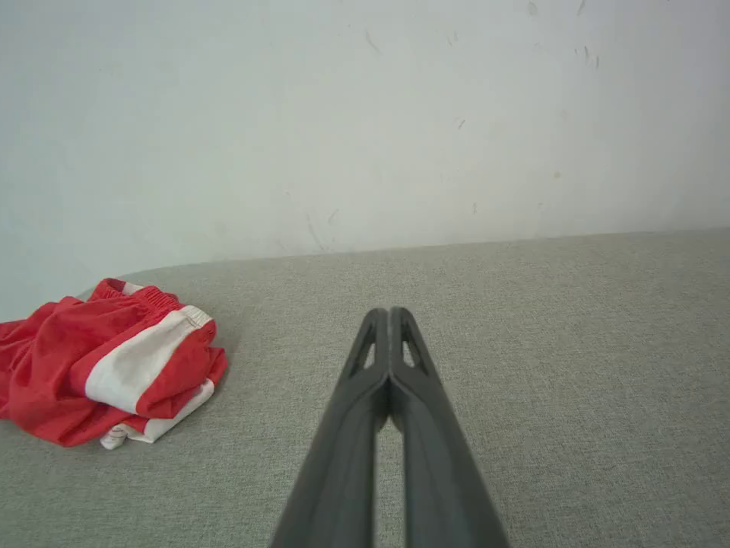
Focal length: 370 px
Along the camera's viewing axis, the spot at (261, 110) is 52 cm out.
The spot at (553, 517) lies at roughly 19 cm from the camera.
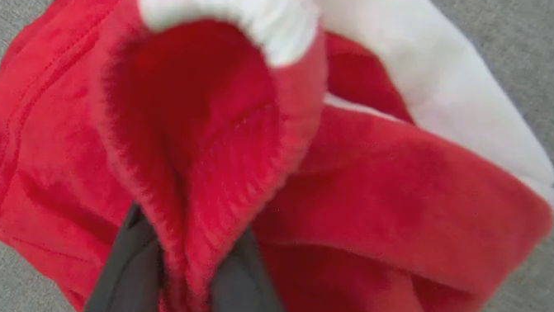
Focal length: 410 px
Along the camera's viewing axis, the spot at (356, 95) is 15 cm out.
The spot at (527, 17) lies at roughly 16 cm from the camera.
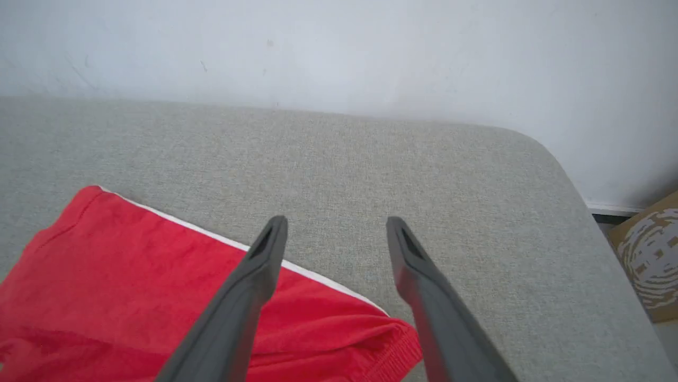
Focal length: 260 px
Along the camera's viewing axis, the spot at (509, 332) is 21 cm out.
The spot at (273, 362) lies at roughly 17 cm from the camera.
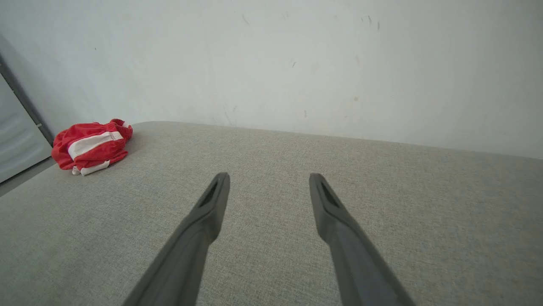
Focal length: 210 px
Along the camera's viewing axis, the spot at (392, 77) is 45 cm out.
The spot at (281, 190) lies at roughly 29 cm from the camera.
